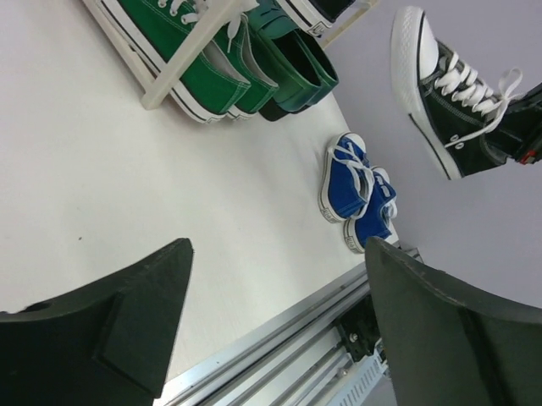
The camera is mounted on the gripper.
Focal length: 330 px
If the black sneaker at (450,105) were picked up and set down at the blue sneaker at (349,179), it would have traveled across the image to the left.
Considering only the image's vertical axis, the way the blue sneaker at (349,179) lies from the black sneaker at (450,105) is down.
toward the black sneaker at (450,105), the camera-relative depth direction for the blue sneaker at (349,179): closer
